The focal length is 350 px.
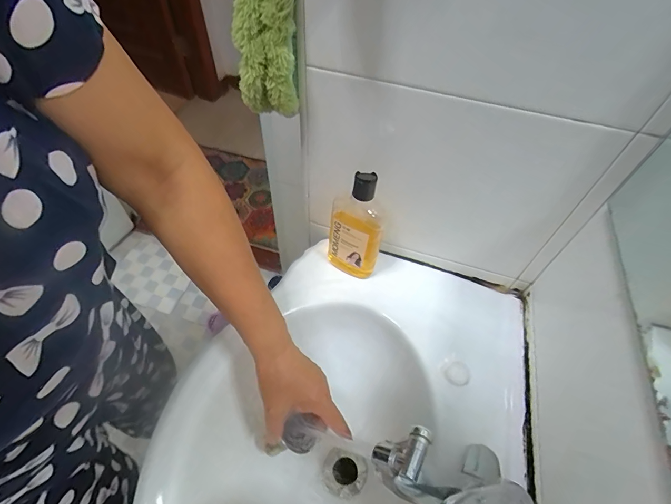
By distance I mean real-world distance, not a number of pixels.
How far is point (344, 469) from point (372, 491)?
0.148ft

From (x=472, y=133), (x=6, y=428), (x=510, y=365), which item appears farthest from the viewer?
(x=510, y=365)

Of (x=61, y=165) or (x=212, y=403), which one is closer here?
(x=61, y=165)

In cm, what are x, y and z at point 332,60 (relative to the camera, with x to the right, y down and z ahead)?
(-0.4, -20.0, 37.1)

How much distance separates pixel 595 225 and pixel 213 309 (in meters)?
1.166

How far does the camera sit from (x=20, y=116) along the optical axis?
0.676 feet

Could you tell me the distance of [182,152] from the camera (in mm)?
300

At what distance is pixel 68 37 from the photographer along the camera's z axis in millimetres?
203

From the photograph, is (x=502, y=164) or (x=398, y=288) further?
(x=398, y=288)

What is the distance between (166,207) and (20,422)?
0.177m

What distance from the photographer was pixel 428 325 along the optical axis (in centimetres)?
50.2

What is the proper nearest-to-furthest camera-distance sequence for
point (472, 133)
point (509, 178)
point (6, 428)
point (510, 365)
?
point (6, 428)
point (472, 133)
point (509, 178)
point (510, 365)

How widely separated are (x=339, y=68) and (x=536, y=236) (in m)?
0.342

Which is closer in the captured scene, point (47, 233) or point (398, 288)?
point (47, 233)

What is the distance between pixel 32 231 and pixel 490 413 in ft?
1.574

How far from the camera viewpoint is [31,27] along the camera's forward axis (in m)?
0.186

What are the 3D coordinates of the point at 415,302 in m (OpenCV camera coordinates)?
(0.118, 0.075, 0.520)

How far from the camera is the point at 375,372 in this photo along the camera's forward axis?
51.2cm

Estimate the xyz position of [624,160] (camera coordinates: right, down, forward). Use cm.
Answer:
(30.9, -9.8, 37.9)

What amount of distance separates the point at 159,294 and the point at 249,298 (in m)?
1.122

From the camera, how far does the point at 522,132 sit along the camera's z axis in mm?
375

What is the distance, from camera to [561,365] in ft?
1.902

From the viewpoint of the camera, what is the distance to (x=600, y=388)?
0.542 metres
